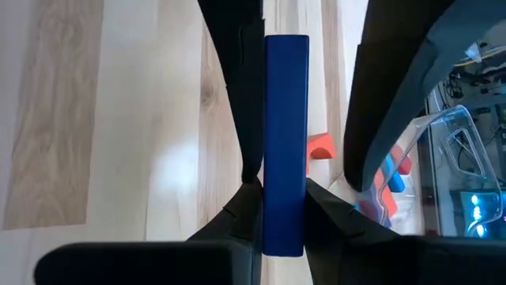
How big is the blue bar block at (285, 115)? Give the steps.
Actual size ~ 7.5 cm
Endpoints: (284, 256), (287, 35)
Size in the image = sqrt((287 - 284)**2 + (256 - 35)**2) = 221 px
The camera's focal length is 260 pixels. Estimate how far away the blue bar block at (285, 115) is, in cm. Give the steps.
Depth = focal length * actual size / size in the image = 260 * 7.5 / 221 = 8.8 cm
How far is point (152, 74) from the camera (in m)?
0.233
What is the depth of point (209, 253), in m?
0.036
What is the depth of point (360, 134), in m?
0.090
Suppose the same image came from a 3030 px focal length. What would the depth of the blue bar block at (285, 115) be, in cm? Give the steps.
Depth = focal length * actual size / size in the image = 3030 * 7.5 / 221 = 102.8 cm
